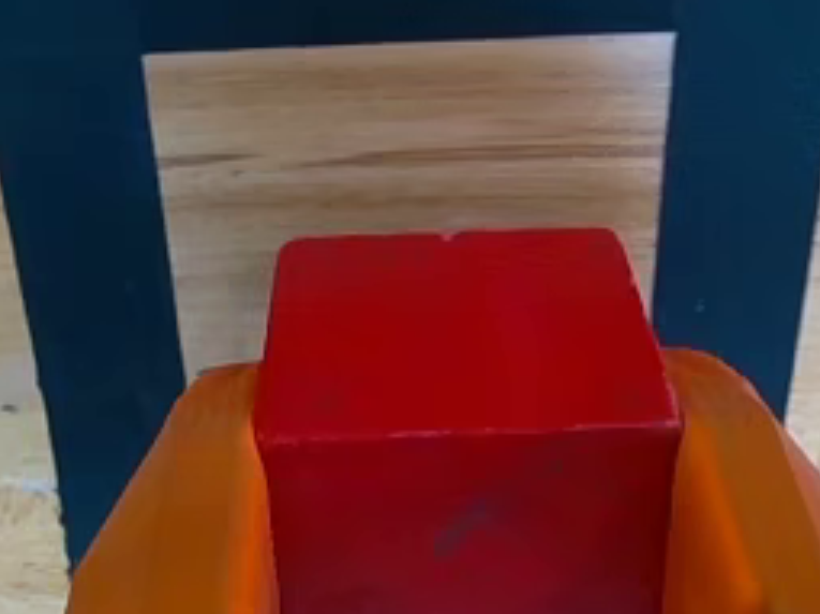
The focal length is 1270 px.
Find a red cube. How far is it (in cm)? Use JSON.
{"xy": [464, 403], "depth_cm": 11.8}
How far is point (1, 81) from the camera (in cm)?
15.0
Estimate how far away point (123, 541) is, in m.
0.107
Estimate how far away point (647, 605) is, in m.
0.126
